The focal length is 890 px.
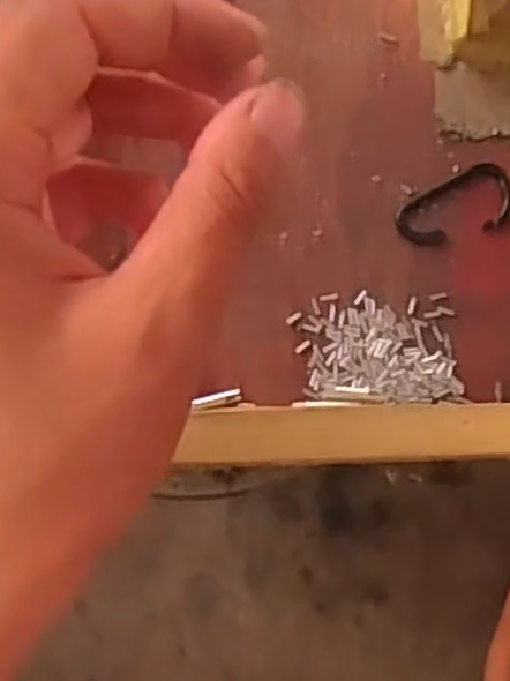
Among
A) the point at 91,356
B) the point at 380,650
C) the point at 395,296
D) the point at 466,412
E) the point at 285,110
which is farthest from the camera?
the point at 380,650

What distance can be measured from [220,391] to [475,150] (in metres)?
0.126

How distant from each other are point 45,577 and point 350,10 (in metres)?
0.236

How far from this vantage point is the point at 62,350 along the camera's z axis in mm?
173

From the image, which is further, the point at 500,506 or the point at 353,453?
the point at 500,506

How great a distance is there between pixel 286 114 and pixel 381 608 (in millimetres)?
672

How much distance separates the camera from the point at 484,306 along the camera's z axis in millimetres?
311

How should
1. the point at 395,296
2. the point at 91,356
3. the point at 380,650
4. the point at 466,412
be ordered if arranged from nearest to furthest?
the point at 91,356 < the point at 466,412 < the point at 395,296 < the point at 380,650

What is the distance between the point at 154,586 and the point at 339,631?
0.169 m

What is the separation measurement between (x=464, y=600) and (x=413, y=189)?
0.573 meters

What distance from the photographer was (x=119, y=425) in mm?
174

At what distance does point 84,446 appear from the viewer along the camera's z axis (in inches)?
6.80

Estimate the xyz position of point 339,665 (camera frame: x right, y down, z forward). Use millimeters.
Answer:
(75, 289, 783)

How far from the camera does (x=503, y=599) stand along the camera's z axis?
0.788 metres

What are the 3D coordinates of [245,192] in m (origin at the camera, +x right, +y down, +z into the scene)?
(-0.002, -0.030, 0.183)

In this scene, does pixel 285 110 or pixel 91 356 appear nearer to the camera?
pixel 91 356

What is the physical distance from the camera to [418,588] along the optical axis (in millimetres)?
793

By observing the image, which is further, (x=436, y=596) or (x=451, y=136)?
(x=436, y=596)

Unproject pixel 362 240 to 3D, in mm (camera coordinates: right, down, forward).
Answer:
(38, -35, 315)

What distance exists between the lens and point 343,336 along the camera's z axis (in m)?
0.310

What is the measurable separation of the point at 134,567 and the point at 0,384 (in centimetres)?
65.6

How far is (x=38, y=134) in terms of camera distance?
7.22 inches

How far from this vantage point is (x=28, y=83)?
0.178m
